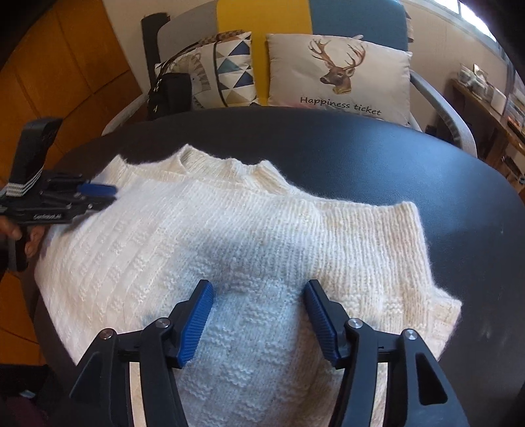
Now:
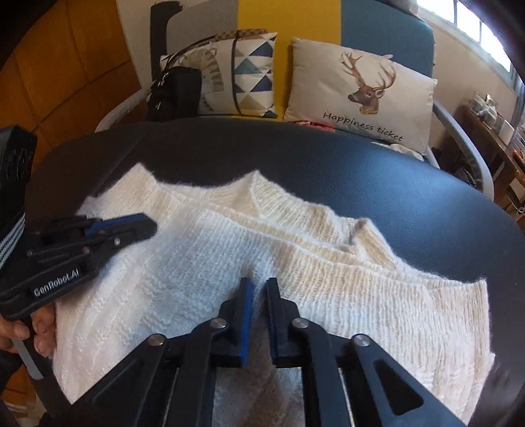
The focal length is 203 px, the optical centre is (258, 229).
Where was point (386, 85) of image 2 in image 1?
[355, 64]
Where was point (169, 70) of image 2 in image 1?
[162, 77]
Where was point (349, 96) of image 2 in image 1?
[321, 79]
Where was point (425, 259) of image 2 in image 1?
[340, 187]
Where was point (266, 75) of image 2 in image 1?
[246, 70]
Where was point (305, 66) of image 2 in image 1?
[279, 58]
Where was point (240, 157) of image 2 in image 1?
[198, 136]
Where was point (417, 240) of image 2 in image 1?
[334, 173]
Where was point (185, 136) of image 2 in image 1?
[165, 128]
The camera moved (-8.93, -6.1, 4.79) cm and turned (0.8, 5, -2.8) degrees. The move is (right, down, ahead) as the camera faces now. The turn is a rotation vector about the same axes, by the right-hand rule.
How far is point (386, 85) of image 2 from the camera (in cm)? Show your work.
Same point in image 1: (355, 64)
Lens distortion: too large to triangulate
Depth by eye ≈ 39.1 cm
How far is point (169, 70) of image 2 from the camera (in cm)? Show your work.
Same point in image 1: (162, 77)
Lens distortion: too large to triangulate
Depth by eye ≈ 50.5 cm
